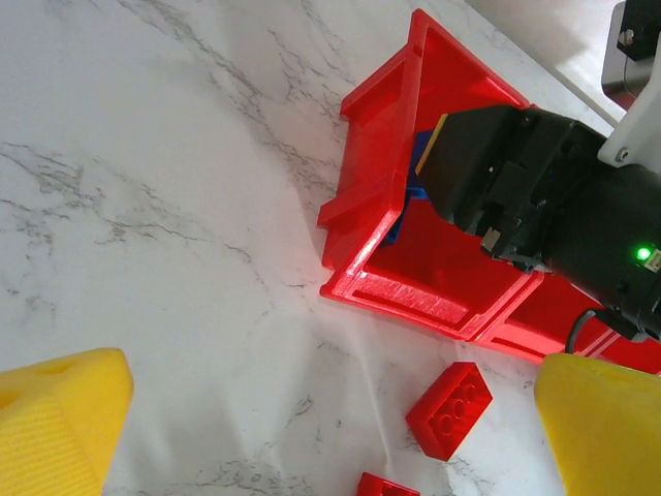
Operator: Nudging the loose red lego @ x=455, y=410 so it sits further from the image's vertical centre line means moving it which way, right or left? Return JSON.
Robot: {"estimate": "right"}
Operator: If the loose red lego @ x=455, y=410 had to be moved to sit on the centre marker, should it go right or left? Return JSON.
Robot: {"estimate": "left"}
